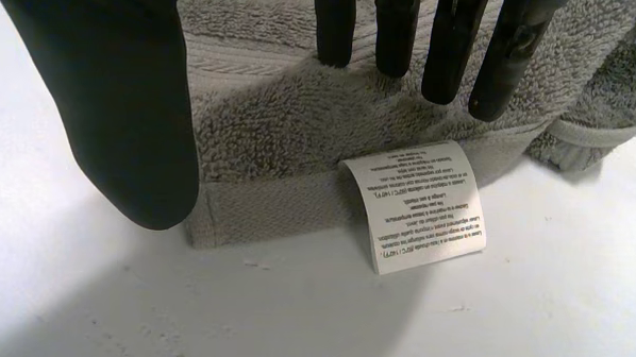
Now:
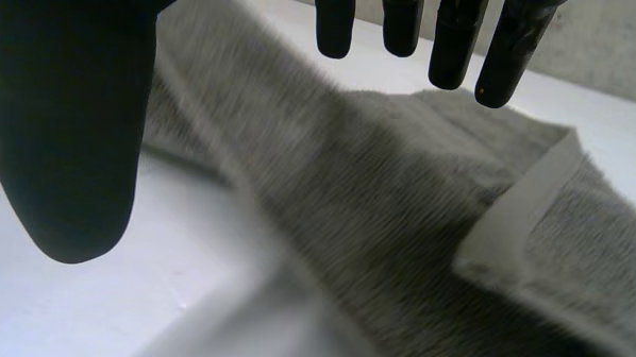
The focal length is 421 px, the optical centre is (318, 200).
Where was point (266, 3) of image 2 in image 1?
out of view
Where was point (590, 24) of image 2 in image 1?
out of view
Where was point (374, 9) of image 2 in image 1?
out of view
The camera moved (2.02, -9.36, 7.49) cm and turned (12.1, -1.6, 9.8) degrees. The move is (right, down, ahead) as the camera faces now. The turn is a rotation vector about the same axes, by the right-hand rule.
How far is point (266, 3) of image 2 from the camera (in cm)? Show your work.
In image 1: out of view, so can't triangulate
Estimated depth ≈ 71.5 cm
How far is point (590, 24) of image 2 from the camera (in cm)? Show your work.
In image 1: out of view, so can't triangulate
Estimated depth ≈ 55.7 cm
